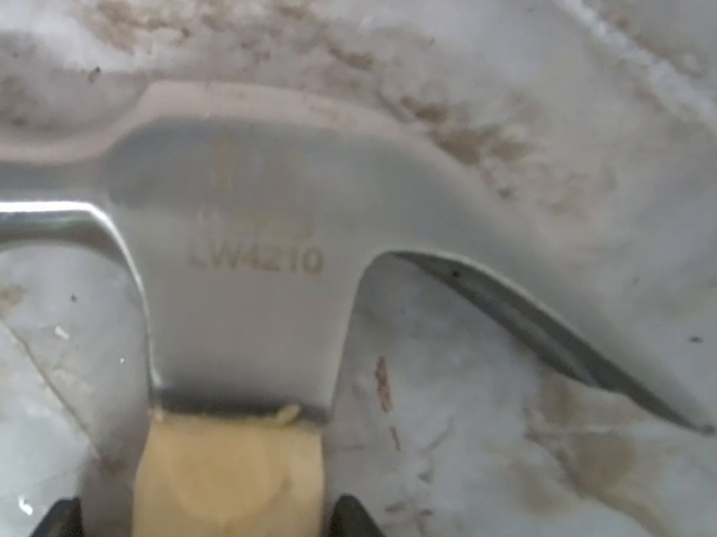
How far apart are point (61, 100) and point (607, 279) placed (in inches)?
4.31

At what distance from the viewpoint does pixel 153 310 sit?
0.220ft

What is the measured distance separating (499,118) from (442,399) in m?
0.051

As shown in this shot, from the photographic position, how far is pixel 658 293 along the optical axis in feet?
0.388

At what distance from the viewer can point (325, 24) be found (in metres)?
0.099

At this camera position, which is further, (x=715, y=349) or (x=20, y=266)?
(x=715, y=349)

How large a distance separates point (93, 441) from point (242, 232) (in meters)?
0.054

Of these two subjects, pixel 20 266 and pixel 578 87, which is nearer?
pixel 20 266

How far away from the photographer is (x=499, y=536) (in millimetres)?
112

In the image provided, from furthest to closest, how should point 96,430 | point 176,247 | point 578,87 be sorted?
point 578,87 > point 96,430 > point 176,247

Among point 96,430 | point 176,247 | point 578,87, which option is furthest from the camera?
point 578,87

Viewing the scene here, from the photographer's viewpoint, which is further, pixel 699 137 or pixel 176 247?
pixel 699 137

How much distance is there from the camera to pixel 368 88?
0.334 feet

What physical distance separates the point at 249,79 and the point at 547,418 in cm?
8.3

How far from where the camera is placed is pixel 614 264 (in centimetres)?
11.6

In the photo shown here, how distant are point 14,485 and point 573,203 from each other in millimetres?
119

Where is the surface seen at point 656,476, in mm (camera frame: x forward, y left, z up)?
(120, -52, -36)

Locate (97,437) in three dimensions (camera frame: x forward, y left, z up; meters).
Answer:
(0.091, 0.050, -0.031)

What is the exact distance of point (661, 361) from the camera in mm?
119

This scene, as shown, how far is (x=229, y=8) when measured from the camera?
0.308 ft

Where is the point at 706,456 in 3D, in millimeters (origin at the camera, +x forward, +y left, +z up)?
(122, -61, -32)

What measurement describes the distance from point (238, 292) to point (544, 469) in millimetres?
74

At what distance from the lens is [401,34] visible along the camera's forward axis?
103 millimetres
